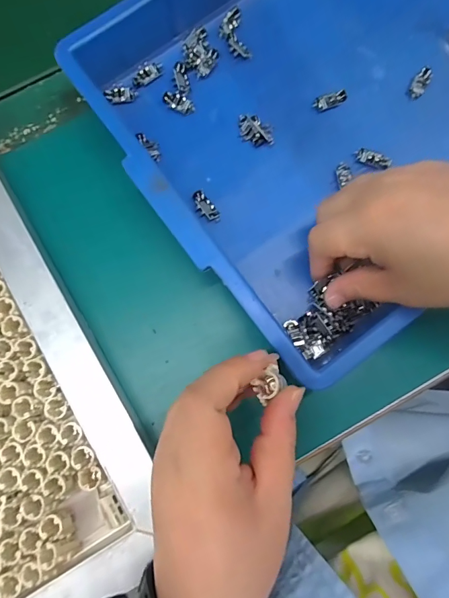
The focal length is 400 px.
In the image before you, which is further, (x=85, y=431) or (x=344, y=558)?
(x=85, y=431)

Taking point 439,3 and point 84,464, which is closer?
point 84,464

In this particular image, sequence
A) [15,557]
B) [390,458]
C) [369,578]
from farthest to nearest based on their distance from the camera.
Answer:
[390,458] → [15,557] → [369,578]

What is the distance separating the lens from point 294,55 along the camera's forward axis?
314 mm

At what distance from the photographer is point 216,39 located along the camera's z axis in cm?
31.2

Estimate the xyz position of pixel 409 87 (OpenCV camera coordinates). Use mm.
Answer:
(141, -162, 301)

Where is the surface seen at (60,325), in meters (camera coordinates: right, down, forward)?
(-0.109, 0.018, 0.264)

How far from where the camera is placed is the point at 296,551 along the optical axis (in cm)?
24.0

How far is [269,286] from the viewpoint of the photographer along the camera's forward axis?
28.1cm

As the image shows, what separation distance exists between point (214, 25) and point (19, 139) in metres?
0.179

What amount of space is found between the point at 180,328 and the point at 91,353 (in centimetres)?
6.3

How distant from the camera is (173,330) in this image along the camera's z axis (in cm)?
28.4

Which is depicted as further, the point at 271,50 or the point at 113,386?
the point at 271,50

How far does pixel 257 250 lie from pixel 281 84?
0.134 metres

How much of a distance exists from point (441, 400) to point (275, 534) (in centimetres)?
32.1

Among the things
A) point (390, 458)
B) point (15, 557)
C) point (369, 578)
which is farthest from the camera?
point (390, 458)

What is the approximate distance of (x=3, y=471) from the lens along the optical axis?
24.7cm

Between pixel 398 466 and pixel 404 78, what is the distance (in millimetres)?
293

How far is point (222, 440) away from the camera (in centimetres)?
16.4

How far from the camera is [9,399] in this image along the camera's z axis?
10.07 inches

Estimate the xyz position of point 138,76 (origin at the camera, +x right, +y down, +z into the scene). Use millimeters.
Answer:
(-67, -174, 309)

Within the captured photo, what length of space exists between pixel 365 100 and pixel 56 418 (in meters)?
0.317

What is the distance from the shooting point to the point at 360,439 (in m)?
0.317
